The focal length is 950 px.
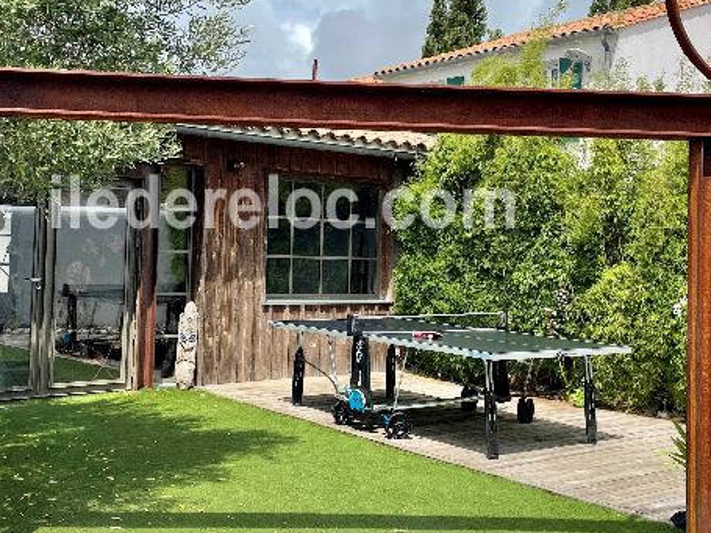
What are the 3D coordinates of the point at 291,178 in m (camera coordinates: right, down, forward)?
(-0.84, -1.14, 12.29)

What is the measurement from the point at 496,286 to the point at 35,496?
22.9 feet

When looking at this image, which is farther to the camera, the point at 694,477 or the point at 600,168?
the point at 600,168

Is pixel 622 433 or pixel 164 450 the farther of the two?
pixel 622 433

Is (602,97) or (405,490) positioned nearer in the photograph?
(602,97)

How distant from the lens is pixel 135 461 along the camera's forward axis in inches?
302

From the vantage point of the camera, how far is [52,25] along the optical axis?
593 centimetres

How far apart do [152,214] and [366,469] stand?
4.62m

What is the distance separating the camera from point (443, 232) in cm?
1274

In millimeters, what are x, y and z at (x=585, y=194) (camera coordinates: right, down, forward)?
(2710, -862, 11438)

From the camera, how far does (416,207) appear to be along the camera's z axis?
1300 centimetres

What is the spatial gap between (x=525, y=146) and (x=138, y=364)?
17.8ft

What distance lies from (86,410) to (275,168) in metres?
3.94

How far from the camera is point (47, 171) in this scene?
21.1ft

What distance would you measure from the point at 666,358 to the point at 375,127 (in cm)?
659

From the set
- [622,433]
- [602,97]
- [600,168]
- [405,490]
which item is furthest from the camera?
[600,168]

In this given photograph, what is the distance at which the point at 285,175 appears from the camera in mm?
12188

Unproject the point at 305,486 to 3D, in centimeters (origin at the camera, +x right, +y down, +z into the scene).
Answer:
(-38, 162, 711)

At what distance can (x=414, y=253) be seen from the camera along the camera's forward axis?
13187 mm

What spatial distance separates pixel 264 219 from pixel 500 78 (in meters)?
4.66

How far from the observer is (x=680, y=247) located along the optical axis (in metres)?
10.4

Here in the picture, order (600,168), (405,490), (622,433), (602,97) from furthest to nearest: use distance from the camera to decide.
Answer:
(600,168), (622,433), (405,490), (602,97)

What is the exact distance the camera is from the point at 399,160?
13528 millimetres
